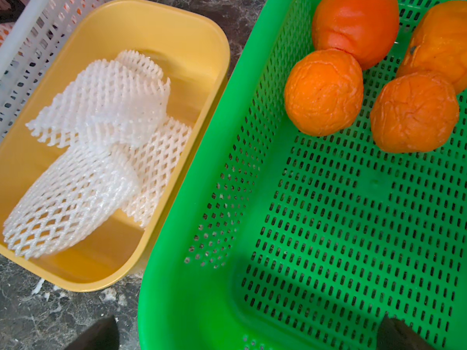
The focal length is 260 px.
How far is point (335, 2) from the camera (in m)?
0.228
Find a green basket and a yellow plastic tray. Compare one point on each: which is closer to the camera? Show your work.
Green basket: pixel (318, 235), depth ≈ 24.0 cm
Yellow plastic tray: pixel (185, 42), depth ≈ 26.7 cm
Depths: 24.0 < 26.7
Closer: green basket
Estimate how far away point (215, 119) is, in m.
0.177
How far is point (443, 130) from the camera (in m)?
0.205
